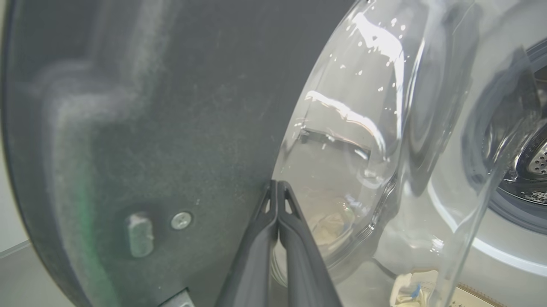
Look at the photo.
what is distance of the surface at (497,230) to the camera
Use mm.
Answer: 341 millimetres from the camera.
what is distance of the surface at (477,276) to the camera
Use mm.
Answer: 373 millimetres from the camera.
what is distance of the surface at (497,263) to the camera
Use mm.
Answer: 346 millimetres from the camera.
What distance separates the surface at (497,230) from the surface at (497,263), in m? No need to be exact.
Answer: About 0.07 metres apart.
